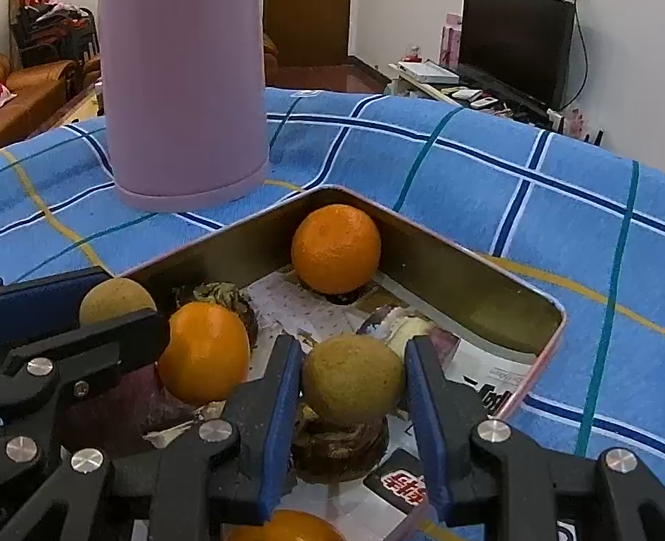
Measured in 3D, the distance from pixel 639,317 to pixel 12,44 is 4.55 m.
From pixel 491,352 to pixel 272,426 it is 0.15 m.
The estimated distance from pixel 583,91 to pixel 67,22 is 3.80 m.
